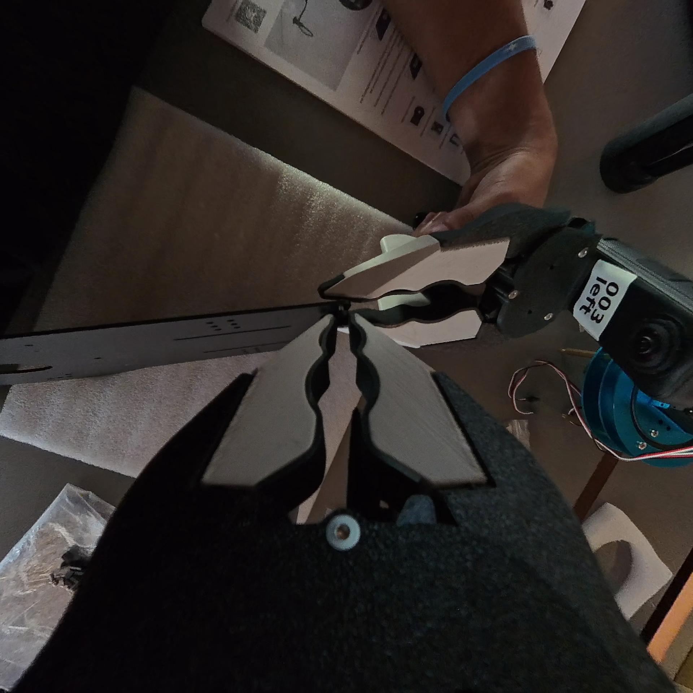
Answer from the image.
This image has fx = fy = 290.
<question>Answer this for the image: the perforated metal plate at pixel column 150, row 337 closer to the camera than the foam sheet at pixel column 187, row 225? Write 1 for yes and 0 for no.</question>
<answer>1</answer>
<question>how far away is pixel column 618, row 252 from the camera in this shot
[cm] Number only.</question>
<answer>16.7</answer>
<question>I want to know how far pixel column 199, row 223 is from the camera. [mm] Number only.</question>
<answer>252</answer>
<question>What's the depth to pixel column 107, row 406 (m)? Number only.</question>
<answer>0.256</answer>
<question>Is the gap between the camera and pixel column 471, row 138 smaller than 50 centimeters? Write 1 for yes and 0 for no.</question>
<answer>1</answer>
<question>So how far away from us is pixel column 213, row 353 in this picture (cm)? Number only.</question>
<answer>22.4</answer>
